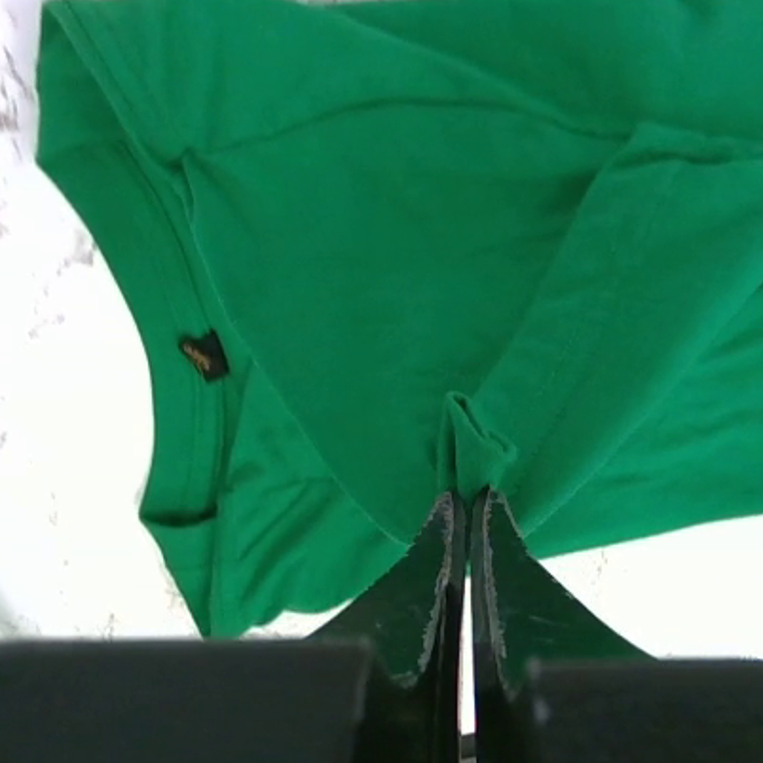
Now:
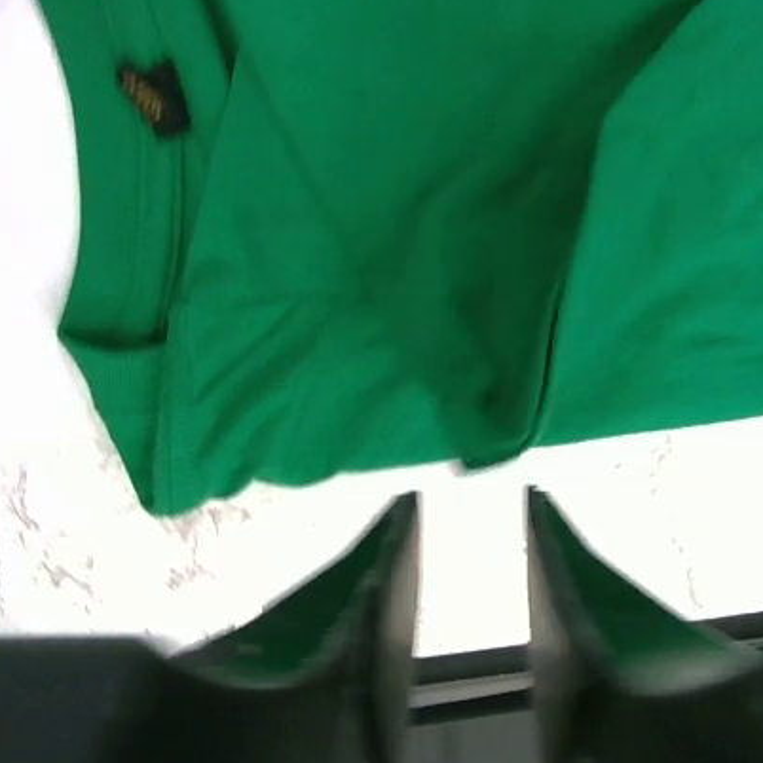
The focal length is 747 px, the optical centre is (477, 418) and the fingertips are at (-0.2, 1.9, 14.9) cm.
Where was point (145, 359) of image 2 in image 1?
[200, 530]
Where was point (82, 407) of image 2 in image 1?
[157, 566]
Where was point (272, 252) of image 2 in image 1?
[288, 452]
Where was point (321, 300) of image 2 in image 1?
[325, 482]
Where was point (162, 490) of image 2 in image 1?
[216, 624]
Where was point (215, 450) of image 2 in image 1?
[254, 594]
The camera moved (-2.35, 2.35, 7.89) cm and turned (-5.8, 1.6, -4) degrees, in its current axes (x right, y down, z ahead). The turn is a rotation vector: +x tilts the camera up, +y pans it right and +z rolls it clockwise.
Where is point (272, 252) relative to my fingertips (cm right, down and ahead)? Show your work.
Same point in image 1: (288, 452)
Lens distortion: small
Corrected for the turn = (288, 452) rotated by (5.8, -1.6, 4) degrees = (266, 362)
Disparity in y = 362 − 252 = 110 px
Pixels from centre = 362 − 418 = -56 px
Depth = (focal length × move down − pixels from centre × move ahead) / disparity = (747 × 2.35 − (-56) × 7.89) / 110 = (1755.45 − (-441.84)) / 110 = 2197.29 / 110 = 20.0 cm
Right of the camera = (x − centre x) × depth / focal length = (272 − 477) × 20.0 / 747 = -5.5 cm
Down from the camera = (y − centre y) × depth / focal length = (252 − 418) × 20.0 / 747 = -4.4 cm
From the fingertips = (right, down, depth) − fingertips = (-5.5, -4.4, 20.0) − (-0.2, 1.9, 14.9) = (-5.3, -6.3, 5.1) cm
Would the fingertips close on that exact spot? no
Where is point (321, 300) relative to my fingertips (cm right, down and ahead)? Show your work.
Same point in image 1: (325, 482)
Lens distortion: small
Corrected for the turn = (325, 482) rotated by (5.8, -1.6, 4) degrees = (302, 395)
Disparity in y = 395 − 300 = 95 px
Pixels from centre = 395 − 418 = -23 px
Depth = (focal length × move down − pixels from centre × move ahead) / disparity = (747 × 2.35 − (-23) × 7.89) / 95 = (1755.45 − (-181.47)) / 95 = 1936.92 / 95 = 20.4 cm
Right of the camera = (x − centre x) × depth / focal length = (321 − 477) × 20.4 / 747 = -4.3 cm
Down from the camera = (y − centre y) × depth / focal length = (300 − 418) × 20.4 / 747 = -3.2 cm
From the fingertips = (right, down, depth) − fingertips = (-4.3, -3.2, 20.4) − (-0.2, 1.9, 14.9) = (-4.1, -5.1, 5.5) cm
Would the fingertips close on that exact spot? no
